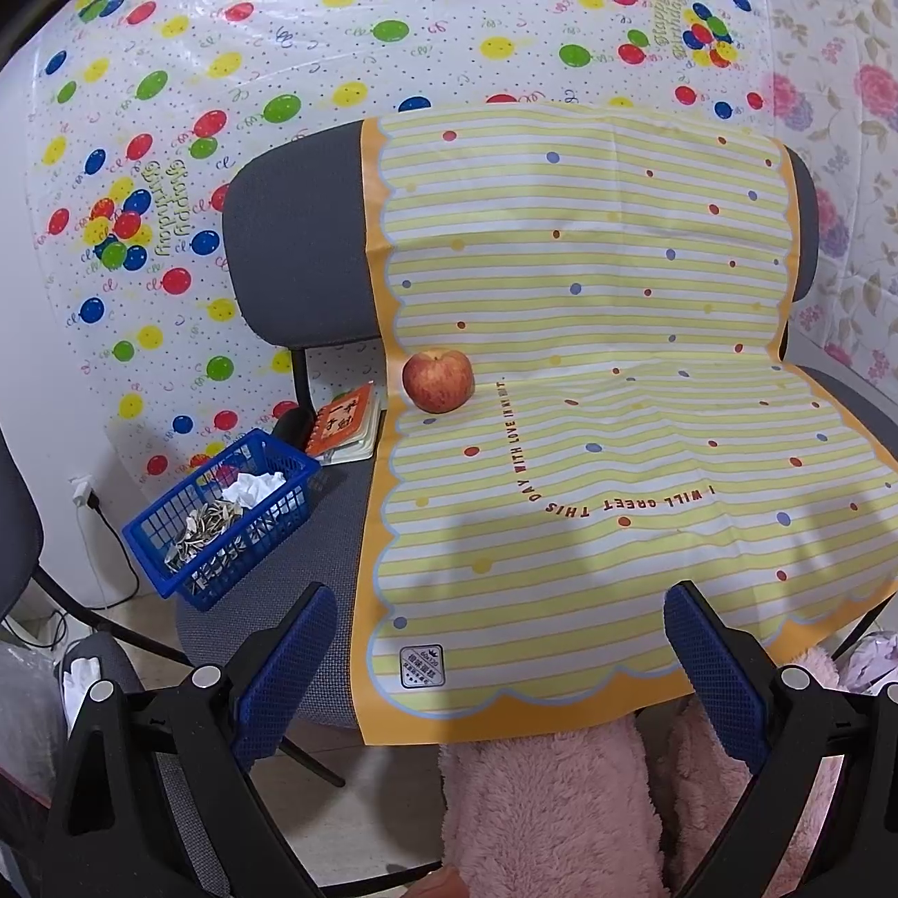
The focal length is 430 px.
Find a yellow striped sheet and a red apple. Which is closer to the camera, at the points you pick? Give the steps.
Yellow striped sheet: pixel (584, 331), depth ≈ 50.4 cm
Red apple: pixel (438, 380), depth ≈ 44.2 cm
Compare the depths: 44.2 < 50.4
Answer: red apple
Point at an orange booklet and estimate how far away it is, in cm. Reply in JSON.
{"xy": [347, 425], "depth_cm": 43.0}
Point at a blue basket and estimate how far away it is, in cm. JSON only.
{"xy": [217, 519], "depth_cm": 31.3}
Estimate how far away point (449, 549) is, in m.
0.323
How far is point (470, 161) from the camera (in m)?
0.376
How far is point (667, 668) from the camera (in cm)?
24.9
